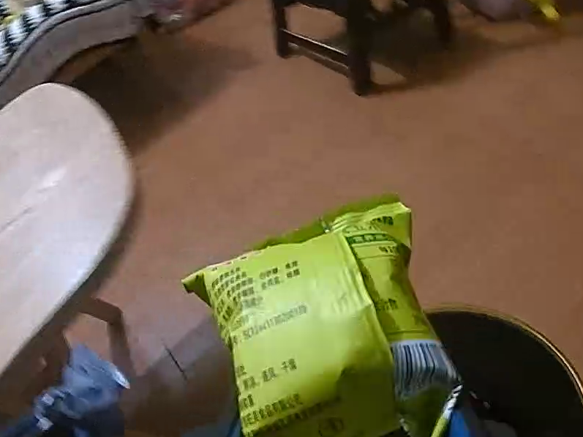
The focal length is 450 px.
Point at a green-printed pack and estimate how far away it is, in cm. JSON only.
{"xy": [344, 371], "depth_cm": 9.4}
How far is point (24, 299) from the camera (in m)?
0.241
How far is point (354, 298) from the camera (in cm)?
10.2
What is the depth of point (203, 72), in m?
1.275
